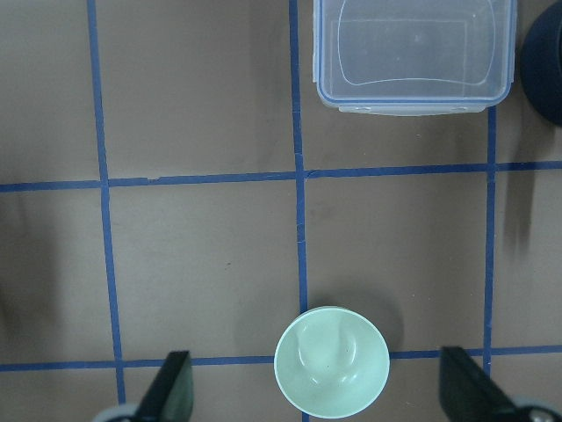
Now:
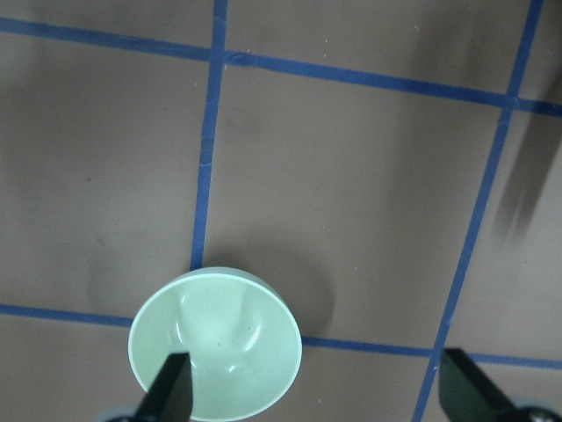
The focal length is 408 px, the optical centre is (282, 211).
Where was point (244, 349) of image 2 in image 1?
[347, 366]
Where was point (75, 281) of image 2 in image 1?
[233, 335]
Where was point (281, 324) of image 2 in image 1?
[367, 341]
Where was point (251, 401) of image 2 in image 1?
[357, 398]
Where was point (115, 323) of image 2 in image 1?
[260, 359]
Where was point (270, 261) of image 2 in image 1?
[352, 302]
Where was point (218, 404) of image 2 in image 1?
[335, 405]
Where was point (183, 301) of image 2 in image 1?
[301, 337]
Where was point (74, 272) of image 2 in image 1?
[232, 328]
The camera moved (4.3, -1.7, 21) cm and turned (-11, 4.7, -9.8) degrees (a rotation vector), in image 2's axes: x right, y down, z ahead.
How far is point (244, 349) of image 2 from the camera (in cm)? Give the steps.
In image 1: (347, 366)
Lens distortion: small
Without the rotation = (347, 366) rotated by (11, -4.7, 9.8) degrees = (291, 286)
Disparity in y = 286 - 349 = -63 px
Pixels from centre = 286 - 211 = 75 px
Depth = (focal length * move down - pixels from centre * move ahead) / disparity = (408 * (-1.7) - 75 * 21) / (-63) = (-693.6 - 1575) / (-63) = -2268.6 / (-63) = 36.0 cm
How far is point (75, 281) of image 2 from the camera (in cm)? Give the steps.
In image 1: (233, 335)
Lens distortion: small
Without the rotation = (233, 335) rotated by (11, -4.7, 9.8) degrees = (188, 242)
Disparity in x = 188 - 75 = 113 px
Pixels from centre = 188 - 282 = -94 px
Depth = (focal length * move right - pixels from centre * move ahead) / disparity = (408 * 4.3 - (-94) * 21) / 113 = (1754.4 - (-1974)) / 113 = 3728.4 / 113 = 33.0 cm
